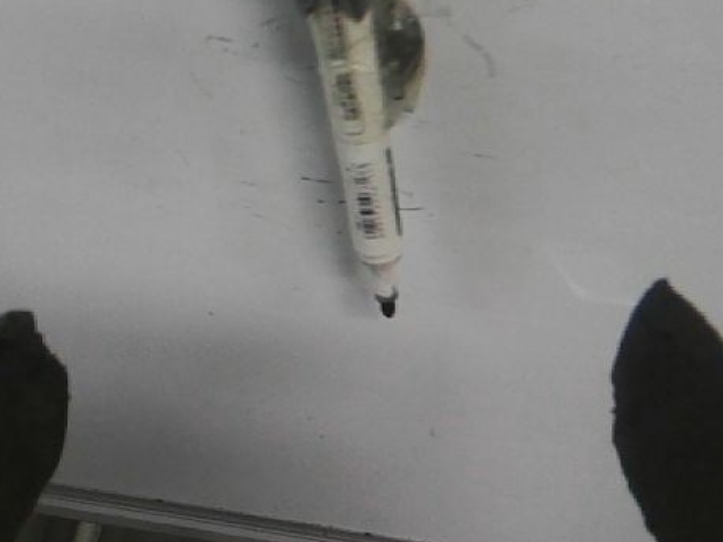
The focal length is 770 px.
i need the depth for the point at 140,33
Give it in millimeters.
218 millimeters

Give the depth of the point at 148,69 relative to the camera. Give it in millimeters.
223 millimeters

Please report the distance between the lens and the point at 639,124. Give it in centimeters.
22.0 centimeters

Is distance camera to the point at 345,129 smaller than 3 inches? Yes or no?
no

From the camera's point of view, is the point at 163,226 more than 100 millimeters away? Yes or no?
yes

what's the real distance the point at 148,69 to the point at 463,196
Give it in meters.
0.103 meters

